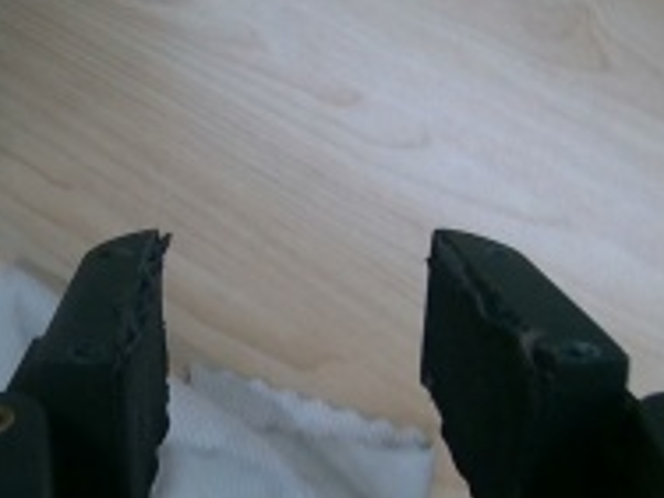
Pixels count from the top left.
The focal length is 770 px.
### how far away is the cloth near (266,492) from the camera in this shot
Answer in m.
The depth is 0.321 m.

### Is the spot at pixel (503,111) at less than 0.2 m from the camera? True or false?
false

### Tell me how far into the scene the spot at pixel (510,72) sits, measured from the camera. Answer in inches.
It's about 12.8 in away.

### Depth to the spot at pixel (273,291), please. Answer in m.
Somewhere near 0.322 m.

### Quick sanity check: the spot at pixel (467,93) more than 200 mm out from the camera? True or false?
true

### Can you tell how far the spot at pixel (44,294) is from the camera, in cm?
It's 30.7 cm away.

